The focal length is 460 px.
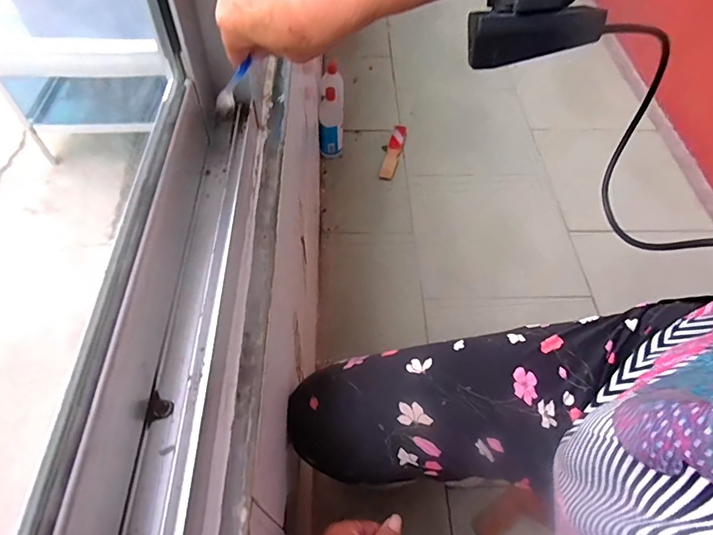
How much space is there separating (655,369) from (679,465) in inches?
6.78

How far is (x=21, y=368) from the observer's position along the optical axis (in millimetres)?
1257

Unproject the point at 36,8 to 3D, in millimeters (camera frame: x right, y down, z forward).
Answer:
(-929, -750, 1336)

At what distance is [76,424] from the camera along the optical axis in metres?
0.220

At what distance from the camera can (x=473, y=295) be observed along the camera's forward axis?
108.7cm

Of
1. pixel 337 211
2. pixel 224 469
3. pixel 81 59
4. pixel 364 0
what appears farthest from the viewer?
pixel 81 59

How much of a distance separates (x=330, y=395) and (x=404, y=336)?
57.9cm

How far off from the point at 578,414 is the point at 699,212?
1.100m

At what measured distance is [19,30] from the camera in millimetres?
1353

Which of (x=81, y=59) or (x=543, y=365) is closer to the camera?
(x=543, y=365)

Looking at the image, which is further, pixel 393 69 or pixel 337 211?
pixel 393 69

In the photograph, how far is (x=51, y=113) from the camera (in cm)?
155.4

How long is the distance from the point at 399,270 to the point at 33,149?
4.799 feet

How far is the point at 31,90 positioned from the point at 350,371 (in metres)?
1.591

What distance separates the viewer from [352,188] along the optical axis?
124.9cm

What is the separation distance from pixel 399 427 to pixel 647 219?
3.496 feet

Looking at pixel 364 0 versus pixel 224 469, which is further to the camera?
pixel 224 469

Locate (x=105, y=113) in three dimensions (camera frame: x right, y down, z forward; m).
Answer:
(-0.889, -0.543, 1.629)

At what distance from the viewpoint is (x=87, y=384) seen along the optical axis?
0.233 m

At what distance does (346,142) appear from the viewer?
4.401 ft

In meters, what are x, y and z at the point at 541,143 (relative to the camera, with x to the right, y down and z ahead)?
(0.548, -0.367, 1.360)

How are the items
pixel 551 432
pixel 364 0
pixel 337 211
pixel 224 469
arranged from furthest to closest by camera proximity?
pixel 337 211 > pixel 551 432 > pixel 224 469 > pixel 364 0

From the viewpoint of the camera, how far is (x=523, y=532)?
2.585 feet
